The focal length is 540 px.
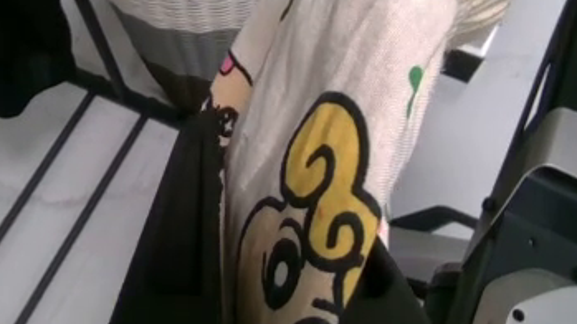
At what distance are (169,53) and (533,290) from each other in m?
0.73

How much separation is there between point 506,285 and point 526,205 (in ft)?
0.20

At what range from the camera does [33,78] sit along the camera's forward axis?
31.51 inches

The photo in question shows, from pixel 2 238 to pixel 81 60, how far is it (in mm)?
442

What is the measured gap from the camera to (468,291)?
39.6cm

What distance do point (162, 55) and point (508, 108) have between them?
0.73 metres

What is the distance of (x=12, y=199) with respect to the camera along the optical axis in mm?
1077

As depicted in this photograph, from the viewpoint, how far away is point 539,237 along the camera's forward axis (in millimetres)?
411

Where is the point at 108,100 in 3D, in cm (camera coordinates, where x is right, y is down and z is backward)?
(-41.2, -14.3, -118.9)

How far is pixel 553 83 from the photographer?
43.8 centimetres

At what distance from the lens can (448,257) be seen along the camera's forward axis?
2.621 feet

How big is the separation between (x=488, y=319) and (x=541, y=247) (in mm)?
72

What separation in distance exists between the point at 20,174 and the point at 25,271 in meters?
0.22

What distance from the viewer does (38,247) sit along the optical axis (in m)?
1.04

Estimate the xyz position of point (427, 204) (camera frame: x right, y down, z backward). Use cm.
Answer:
(26.2, 8.0, -110.1)

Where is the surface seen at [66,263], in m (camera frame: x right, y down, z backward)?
(-0.443, 0.205, -1.035)

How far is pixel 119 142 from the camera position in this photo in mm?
1152

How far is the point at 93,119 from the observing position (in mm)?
1168
